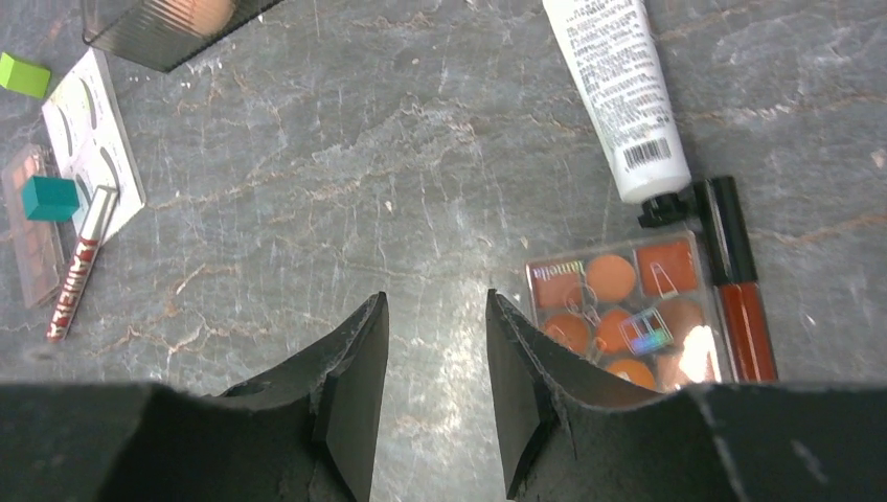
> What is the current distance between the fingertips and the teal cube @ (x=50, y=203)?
Close to 35.0cm.
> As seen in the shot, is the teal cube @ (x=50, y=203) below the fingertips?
No.
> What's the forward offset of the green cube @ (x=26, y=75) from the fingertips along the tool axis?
Around 26.6cm forward.
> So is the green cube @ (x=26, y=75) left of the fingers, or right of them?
My answer: left.
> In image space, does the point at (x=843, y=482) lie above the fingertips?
No.
